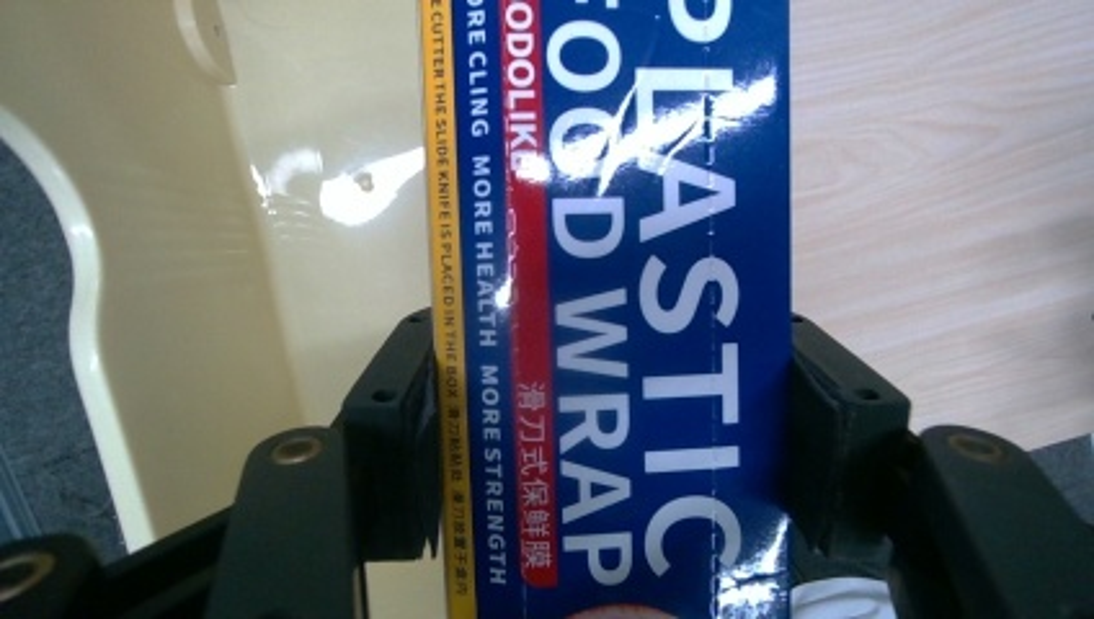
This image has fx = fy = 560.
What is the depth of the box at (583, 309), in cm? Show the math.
Real size ≈ 5.2 cm
Opposite edges: (437, 309), (788, 309)
Size in the image = 788 - 437 = 351 px
Depth = focal length * real size / size in the image = 560 * 5.2 / 351 = 8.3 cm
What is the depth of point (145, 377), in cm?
21.7
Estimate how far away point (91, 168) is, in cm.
21.1
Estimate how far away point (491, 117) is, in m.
0.08
